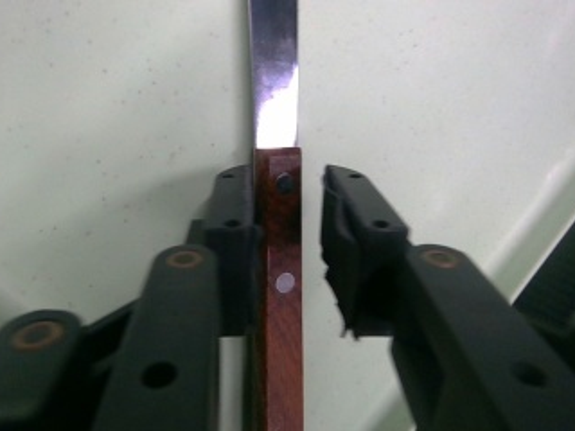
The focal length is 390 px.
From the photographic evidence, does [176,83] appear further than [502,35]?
No

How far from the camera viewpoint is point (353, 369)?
0.145 m

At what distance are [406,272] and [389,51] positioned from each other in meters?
0.084

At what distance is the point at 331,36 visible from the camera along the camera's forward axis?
11.8 centimetres

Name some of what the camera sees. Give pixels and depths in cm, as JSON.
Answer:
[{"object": "wooden handle", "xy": [281, 297], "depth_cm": 10.2}]

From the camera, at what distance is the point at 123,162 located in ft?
0.310

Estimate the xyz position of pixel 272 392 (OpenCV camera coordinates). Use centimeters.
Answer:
(-0.4, 4.7, 10.3)

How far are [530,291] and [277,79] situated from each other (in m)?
0.172

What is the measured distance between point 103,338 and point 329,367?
95 millimetres

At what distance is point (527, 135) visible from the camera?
0.561 feet

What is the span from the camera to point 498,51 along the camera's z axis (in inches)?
6.06

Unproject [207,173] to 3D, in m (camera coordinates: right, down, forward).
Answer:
(-0.022, -0.012, 0.106)

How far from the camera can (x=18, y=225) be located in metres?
0.085

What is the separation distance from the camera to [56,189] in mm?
88

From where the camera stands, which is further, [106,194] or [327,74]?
[327,74]

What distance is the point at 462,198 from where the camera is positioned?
0.520 feet

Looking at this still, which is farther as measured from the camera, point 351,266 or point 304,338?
point 304,338
